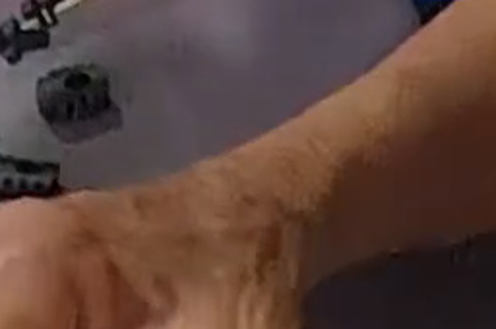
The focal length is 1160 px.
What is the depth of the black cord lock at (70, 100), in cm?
35.4
